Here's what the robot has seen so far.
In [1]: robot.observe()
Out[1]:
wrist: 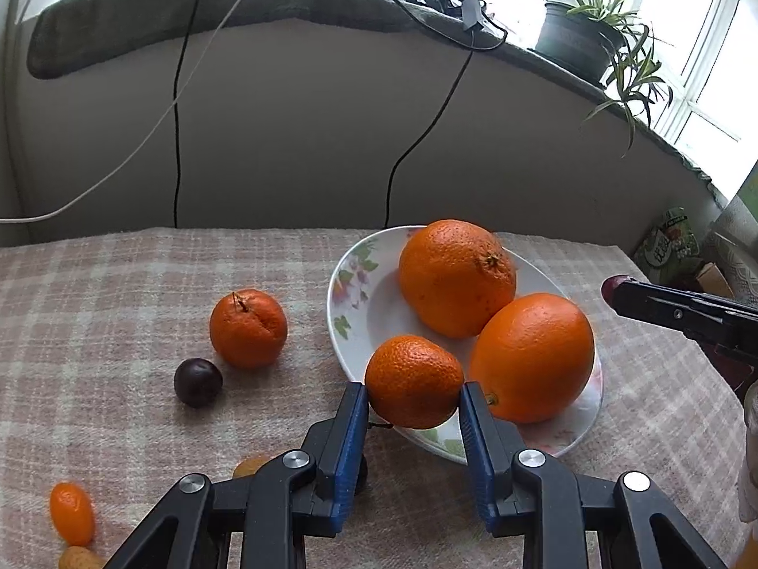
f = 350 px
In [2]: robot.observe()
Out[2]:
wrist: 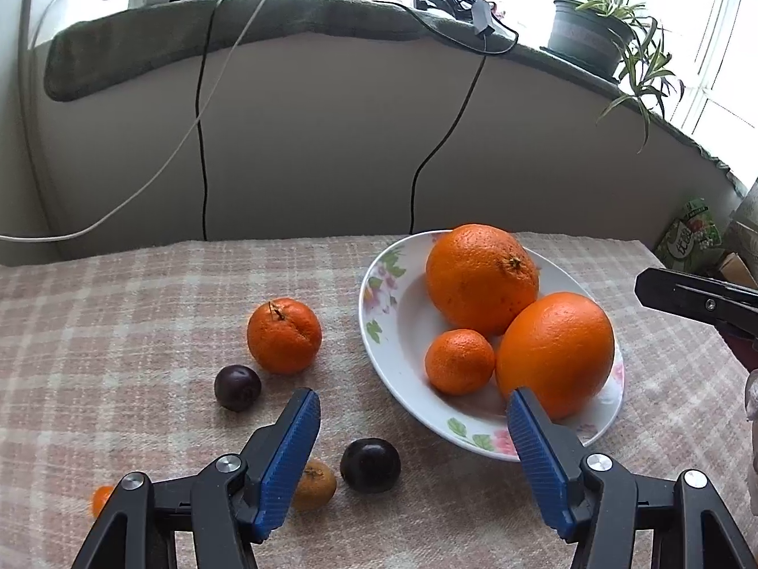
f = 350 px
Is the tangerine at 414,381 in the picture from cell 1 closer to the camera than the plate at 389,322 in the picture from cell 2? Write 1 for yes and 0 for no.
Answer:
1
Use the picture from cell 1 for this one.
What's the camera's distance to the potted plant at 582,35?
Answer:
0.382m
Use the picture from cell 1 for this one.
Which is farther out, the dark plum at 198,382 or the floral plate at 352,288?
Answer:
the floral plate
